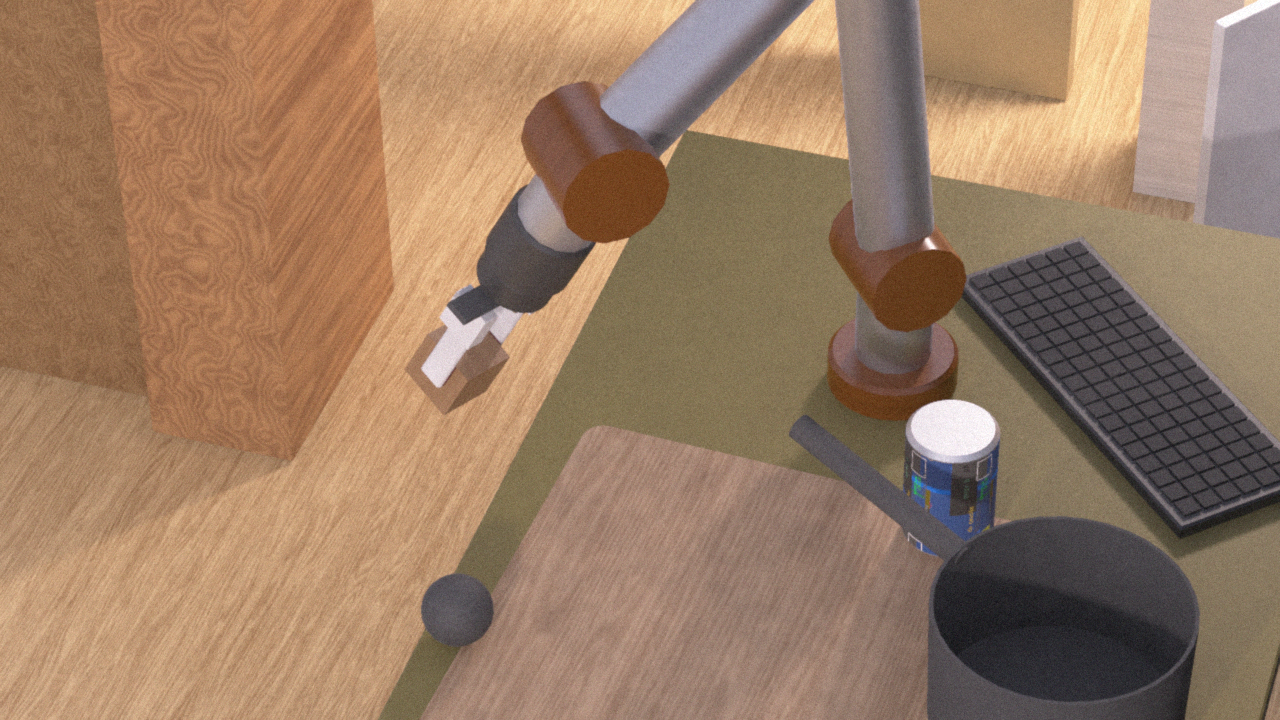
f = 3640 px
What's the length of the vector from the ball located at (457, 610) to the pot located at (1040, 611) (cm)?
about 45 cm
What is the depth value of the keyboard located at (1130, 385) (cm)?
about 304 cm
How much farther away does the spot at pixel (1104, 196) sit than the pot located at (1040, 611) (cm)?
about 159 cm
